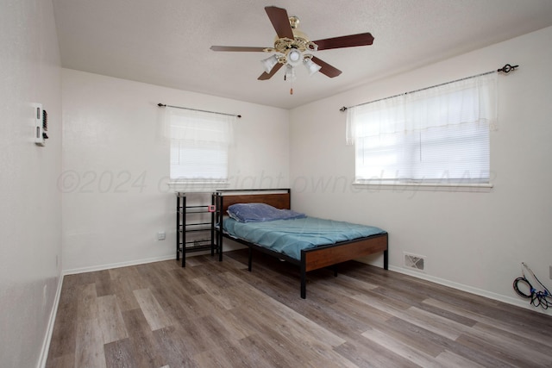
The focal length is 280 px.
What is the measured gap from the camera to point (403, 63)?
10.6ft

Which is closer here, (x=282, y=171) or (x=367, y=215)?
(x=367, y=215)

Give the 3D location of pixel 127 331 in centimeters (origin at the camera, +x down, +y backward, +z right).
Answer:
(115, -215, -116)

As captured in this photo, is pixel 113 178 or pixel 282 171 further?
pixel 282 171

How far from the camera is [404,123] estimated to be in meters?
3.50

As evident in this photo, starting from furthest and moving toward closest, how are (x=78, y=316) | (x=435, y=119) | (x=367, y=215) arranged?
1. (x=367, y=215)
2. (x=435, y=119)
3. (x=78, y=316)

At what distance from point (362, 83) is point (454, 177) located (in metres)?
1.74

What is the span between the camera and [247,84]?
3916 mm

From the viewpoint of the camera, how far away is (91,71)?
11.5ft

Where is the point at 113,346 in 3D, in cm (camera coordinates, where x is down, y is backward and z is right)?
(115, -195, -115)

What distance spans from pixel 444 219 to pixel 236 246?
3125mm

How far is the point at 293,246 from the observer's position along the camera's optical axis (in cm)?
288

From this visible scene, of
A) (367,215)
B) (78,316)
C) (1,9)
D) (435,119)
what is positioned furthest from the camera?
(367,215)

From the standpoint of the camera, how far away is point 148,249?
3969 mm

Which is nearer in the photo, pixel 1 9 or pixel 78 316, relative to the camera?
pixel 1 9

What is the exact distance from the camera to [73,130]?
345 cm

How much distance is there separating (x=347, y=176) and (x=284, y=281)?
6.12ft

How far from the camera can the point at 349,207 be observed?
4.18 m

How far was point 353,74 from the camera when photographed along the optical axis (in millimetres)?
3549

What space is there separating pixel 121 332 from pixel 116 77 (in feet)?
10.3

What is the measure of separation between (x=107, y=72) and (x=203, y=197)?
2113mm

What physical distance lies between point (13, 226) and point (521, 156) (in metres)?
3.69

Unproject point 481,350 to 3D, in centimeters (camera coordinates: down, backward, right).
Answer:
(116, -193, 143)
